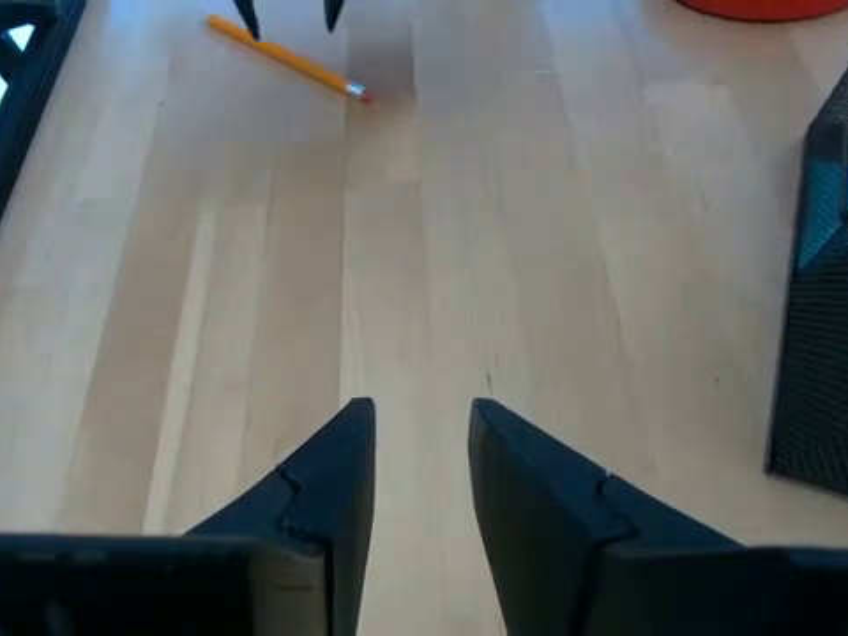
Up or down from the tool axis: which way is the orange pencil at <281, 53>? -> up
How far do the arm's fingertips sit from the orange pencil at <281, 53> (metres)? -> roughly 0.388 metres
